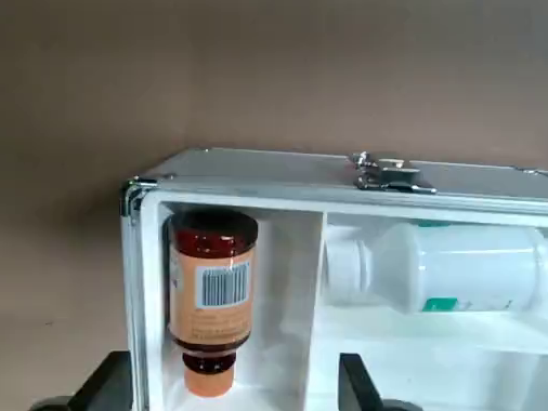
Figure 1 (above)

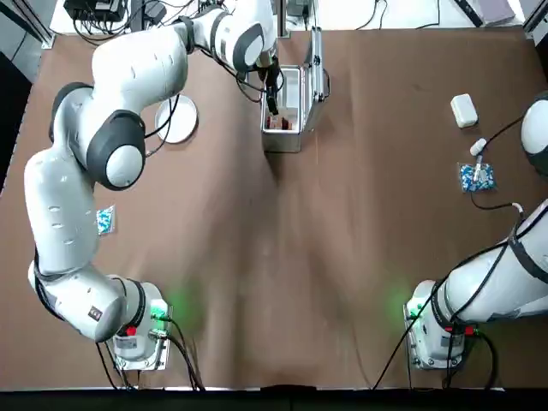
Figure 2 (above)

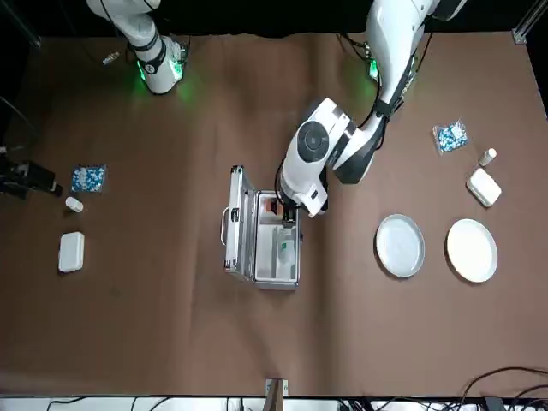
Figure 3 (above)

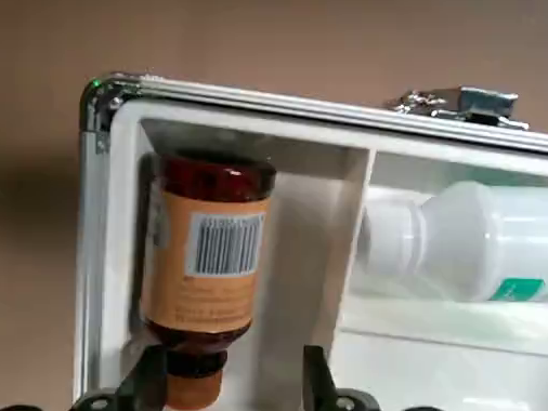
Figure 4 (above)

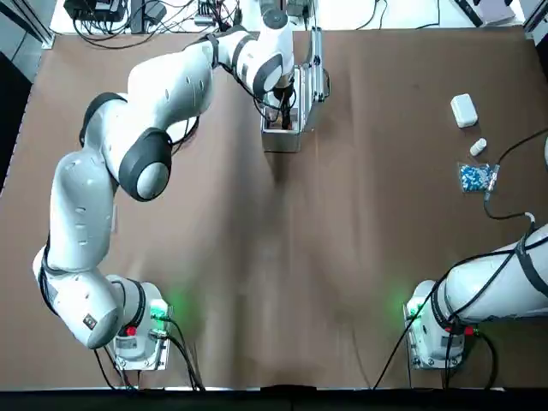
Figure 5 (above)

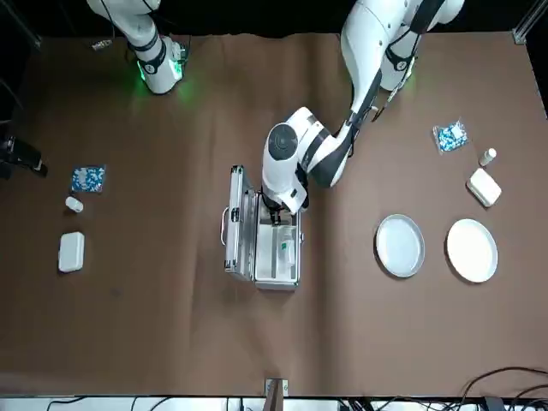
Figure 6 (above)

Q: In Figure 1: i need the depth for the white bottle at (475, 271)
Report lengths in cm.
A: 19.3
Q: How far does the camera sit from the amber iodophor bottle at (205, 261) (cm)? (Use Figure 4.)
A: 13.6
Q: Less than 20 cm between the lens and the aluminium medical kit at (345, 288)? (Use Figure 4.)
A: Yes
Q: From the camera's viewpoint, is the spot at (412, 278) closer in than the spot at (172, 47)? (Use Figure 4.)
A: Yes
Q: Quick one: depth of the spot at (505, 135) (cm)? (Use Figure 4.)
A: 13.5
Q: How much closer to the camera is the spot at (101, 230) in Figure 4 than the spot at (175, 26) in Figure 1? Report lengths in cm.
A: 14.4
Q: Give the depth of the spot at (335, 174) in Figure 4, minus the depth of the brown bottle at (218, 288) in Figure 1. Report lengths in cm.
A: -2.7
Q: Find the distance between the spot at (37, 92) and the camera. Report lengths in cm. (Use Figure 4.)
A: 24.2
